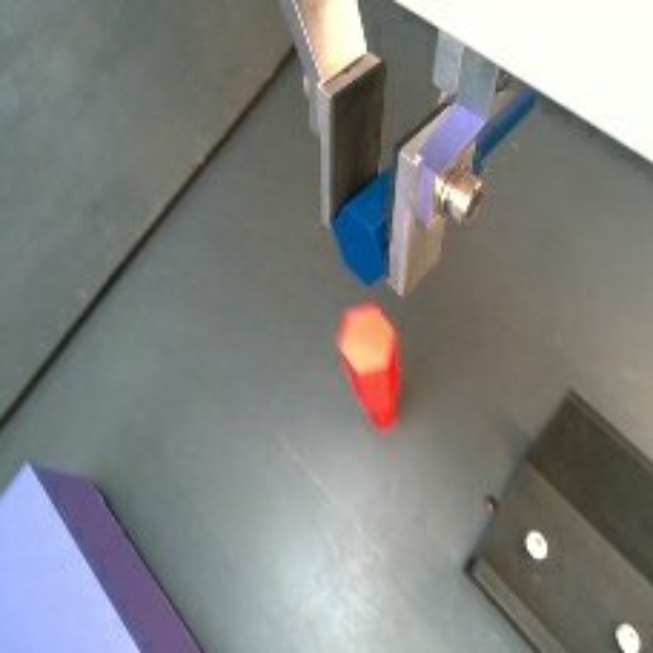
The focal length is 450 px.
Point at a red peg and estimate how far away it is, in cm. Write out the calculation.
Location: (368, 339)
Edges: (346, 368), (395, 365)
Size in the image = √((395 - 346)² + (368 - 365)²) = 49 px
Actual size ≈ 2.0 cm
Distance = focal length · actual size / size in the image = 450 · 2.0 / 49 = 18.4 cm
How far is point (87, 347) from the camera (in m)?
0.315
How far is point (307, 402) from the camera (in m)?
0.282
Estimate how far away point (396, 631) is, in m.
0.240
